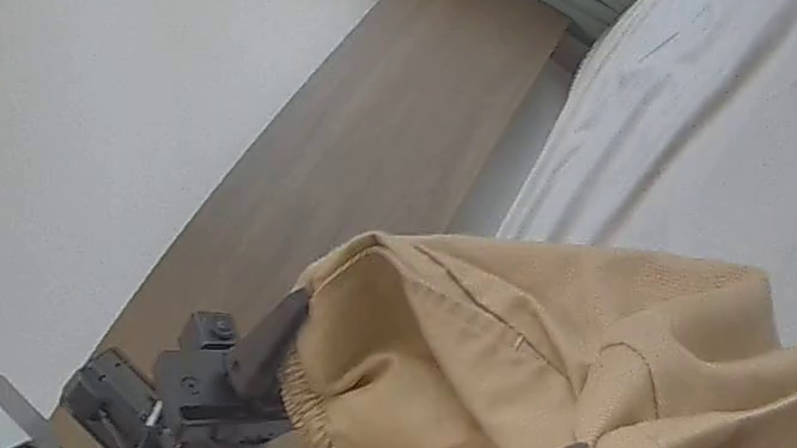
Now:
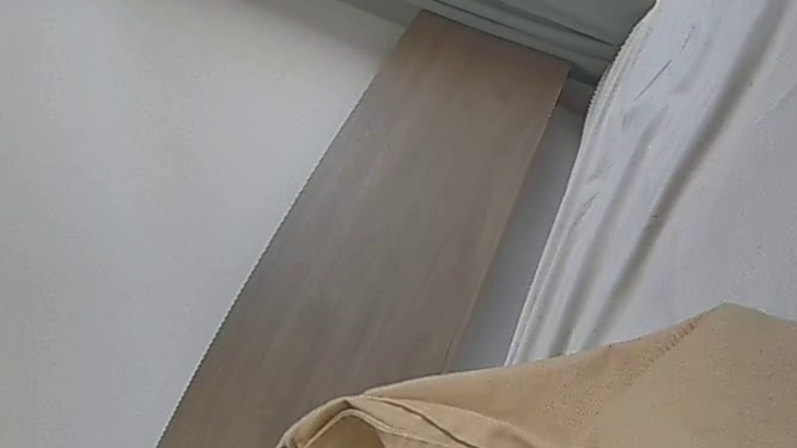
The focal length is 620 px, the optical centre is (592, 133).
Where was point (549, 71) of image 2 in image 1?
[549, 22]
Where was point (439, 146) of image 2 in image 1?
[435, 73]
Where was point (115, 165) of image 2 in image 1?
[113, 37]
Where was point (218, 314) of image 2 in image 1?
[196, 198]
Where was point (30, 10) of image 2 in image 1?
out of view
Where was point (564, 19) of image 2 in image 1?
out of view
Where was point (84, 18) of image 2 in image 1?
out of view
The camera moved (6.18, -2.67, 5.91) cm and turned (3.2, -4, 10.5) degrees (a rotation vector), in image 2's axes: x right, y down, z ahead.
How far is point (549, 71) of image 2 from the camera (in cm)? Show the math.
In image 1: (549, 22)
Lens distortion: small
Corrected for the turn = (549, 22) rotated by (-3.2, 4, -10.5) degrees = (576, 63)
Parallax in x = 576 - 549 = 27 px
Pixels from centre = 576 - 592 = -16 px
Depth = (focal length * move right - pixels from centre * move ahead) / parallax = (620 * 6.18 - (-16) * 5.91) / 27 = (3831.6 - (-94.56)) / 27 = 3926.16 / 27 = 145.4 cm
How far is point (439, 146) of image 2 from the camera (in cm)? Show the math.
In image 1: (435, 73)
Lens distortion: small
Corrected for the turn = (435, 73) rotated by (-3.2, 4, -10.5) degrees = (475, 133)
Parallax in x = 475 - 439 = 36 px
Pixels from centre = 475 - 592 = -117 px
Depth = (focal length * move right - pixels from centre * move ahead) / parallax = (620 * 6.18 - (-117) * 5.91) / 36 = (3831.6 - (-691.47)) / 36 = 4523.07 / 36 = 125.6 cm
